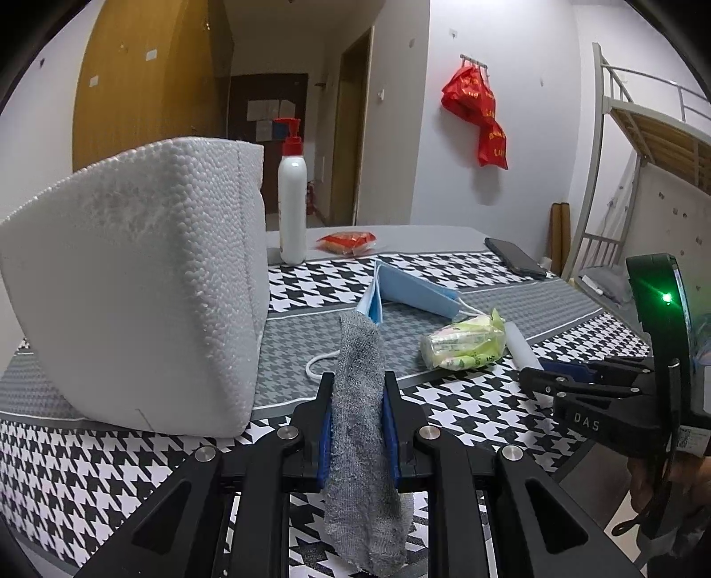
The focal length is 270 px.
Which one is closer up, the green plastic packet at (464, 345) or the spot at pixel (575, 206)? Use a full sentence. Comparing the green plastic packet at (464, 345) and the spot at pixel (575, 206), the smaller distance from the camera belongs to the green plastic packet at (464, 345).
Which one is closer up, the spot at pixel (350, 108) or the black-and-white checked table at (466, 414)? Use a full sentence. Comparing the spot at pixel (350, 108) and the black-and-white checked table at (466, 414), the smaller distance from the camera belongs to the black-and-white checked table at (466, 414).
Which one is closer up, the spot at pixel (347, 476) or the spot at pixel (321, 326)? Use a full sentence. Comparing the spot at pixel (347, 476) and the spot at pixel (321, 326), the smaller distance from the camera belongs to the spot at pixel (347, 476).
